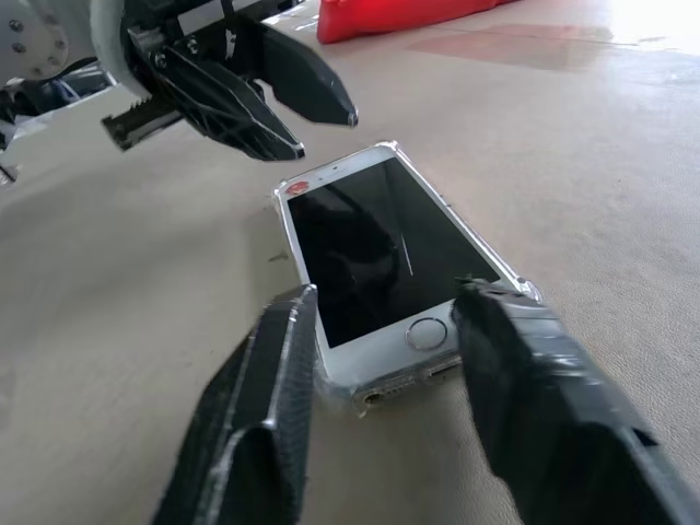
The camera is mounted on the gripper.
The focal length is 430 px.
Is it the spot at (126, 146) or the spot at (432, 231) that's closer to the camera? the spot at (432, 231)
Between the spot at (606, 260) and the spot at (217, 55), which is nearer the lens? the spot at (606, 260)
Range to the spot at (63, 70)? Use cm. 20.3 cm
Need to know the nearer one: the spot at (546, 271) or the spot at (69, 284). the spot at (546, 271)
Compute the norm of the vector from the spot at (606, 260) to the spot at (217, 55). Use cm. 15.5 cm
